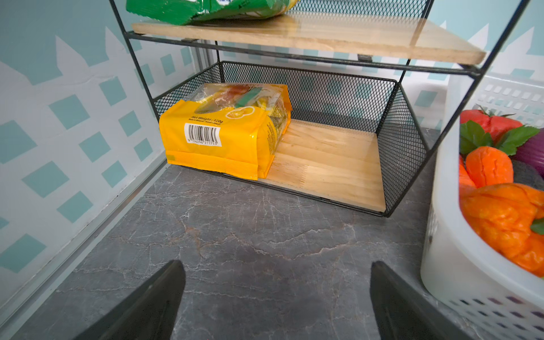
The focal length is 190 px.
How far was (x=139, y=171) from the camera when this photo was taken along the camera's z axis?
0.336 m

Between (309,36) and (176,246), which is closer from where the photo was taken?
(309,36)

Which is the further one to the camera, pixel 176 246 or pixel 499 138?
pixel 499 138

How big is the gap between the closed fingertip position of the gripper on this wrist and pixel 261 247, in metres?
0.114

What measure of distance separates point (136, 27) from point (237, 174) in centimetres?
16.5

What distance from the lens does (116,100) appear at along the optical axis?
0.912ft

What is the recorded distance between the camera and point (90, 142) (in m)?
0.256

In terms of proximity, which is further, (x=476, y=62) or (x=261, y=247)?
(x=261, y=247)

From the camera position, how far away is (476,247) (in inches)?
3.84

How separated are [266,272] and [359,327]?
3.46 inches

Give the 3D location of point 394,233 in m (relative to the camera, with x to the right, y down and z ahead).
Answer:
(0.134, 0.073, 0.214)

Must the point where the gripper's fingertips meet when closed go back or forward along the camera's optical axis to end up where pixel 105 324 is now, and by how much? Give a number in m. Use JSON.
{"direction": "back", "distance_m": 0.036}

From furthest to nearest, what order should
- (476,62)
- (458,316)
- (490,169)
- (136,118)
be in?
(136,118)
(490,169)
(458,316)
(476,62)

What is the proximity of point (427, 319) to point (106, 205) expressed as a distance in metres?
0.384

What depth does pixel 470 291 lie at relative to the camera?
0.430ft

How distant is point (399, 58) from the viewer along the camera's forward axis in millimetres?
137

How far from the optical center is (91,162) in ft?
0.859

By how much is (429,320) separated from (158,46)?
444mm

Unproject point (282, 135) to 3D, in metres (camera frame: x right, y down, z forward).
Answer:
(0.012, -0.043, 0.303)

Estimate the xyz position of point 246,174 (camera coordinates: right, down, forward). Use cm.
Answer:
(-3.4, 1.2, 22.5)

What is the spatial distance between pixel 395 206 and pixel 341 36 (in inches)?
6.64

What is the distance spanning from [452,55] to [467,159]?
0.608ft

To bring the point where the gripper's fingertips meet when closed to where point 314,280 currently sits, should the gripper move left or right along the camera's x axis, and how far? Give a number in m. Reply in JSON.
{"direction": "right", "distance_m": 0.038}

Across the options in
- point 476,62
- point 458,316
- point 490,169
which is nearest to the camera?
point 476,62

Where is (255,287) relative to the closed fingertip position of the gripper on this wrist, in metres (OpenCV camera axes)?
(-0.018, 0.056, 0.083)

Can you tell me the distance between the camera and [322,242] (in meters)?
0.207

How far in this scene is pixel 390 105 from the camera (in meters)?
0.295
